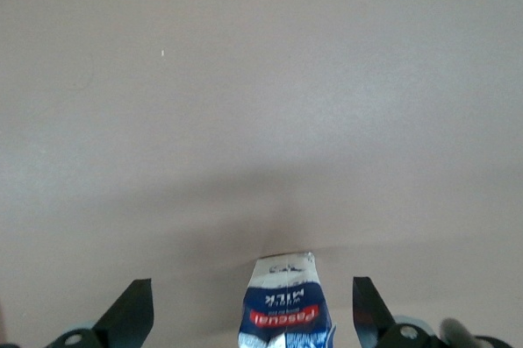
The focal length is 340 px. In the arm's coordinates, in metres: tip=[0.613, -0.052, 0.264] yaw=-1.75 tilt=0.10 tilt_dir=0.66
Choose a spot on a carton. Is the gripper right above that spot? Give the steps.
Carton: pixel (286, 317)
Going straight down, the gripper lands at: (280, 197)
Offset right in the picture ≈ 0.012 m
Offset up in the picture ≈ -0.069 m
Picture right, in the arm's axes = (cos(yaw), sin(yaw)) = (cos(-1.75), sin(-1.75)) = (-0.178, -0.984)
Picture up, in the arm's axes = (-sin(yaw), cos(yaw)) = (0.984, -0.178)
Move = offset right · picture right + offset up · picture up = 0.012 · (-0.178, -0.984) + (-0.069) · (0.984, -0.178) = (-0.070, 0.000) m
Goal = tip + move = (0.613, -0.052) + (-0.070, 0.000) = (0.543, -0.052) m
Length of the move = √((-0.070)² + 0.000²) = 0.070 m
Lined up (within 0.02 m)? 0.070 ≥ 0.02, so no
